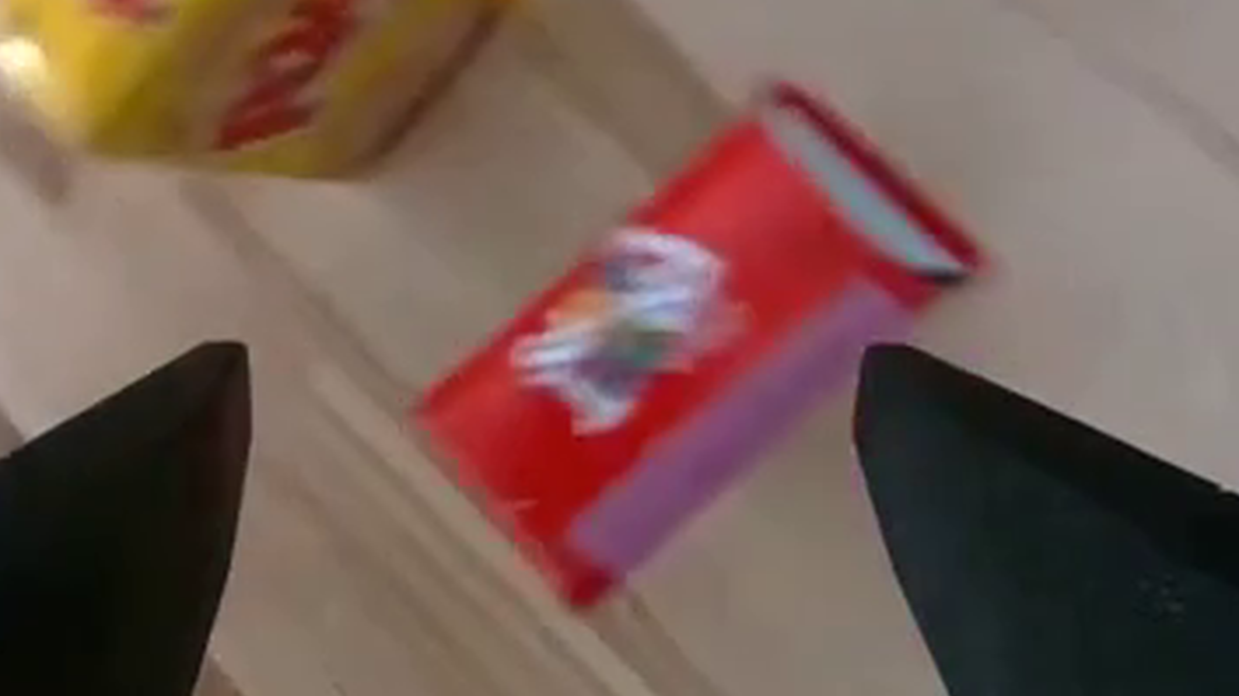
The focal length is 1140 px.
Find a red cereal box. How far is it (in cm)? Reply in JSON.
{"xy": [705, 330], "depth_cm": 15.2}
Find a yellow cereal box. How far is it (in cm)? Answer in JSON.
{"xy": [229, 1], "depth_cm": 19.2}
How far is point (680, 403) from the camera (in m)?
0.153
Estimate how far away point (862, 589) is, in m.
0.264
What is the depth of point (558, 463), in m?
0.158
